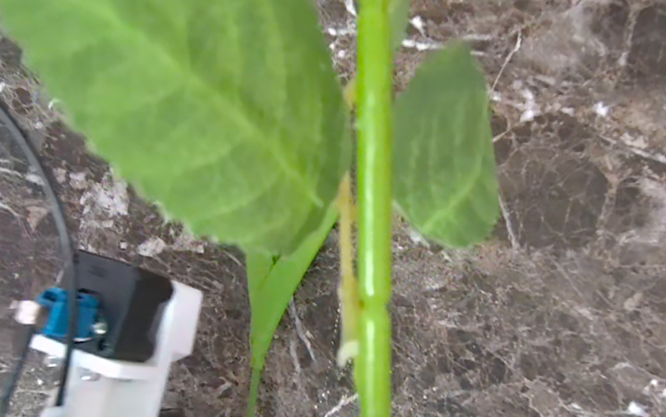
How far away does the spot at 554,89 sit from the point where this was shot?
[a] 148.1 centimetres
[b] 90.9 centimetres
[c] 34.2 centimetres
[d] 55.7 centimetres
c
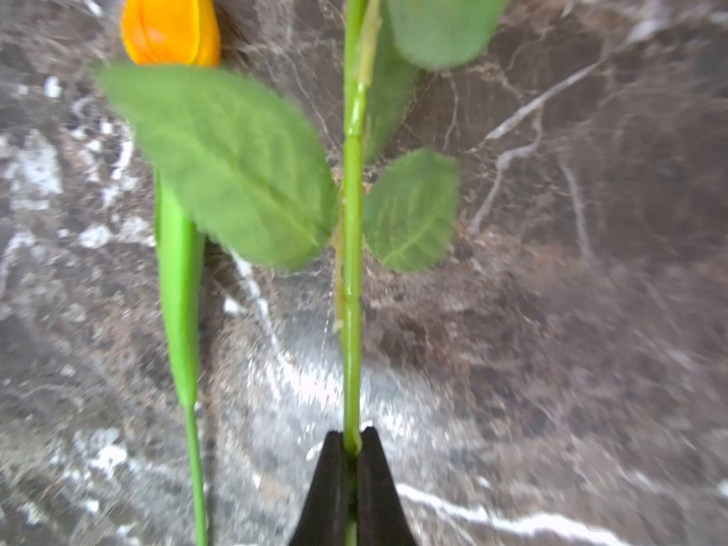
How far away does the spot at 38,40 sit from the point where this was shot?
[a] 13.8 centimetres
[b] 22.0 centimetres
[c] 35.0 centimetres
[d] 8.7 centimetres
a
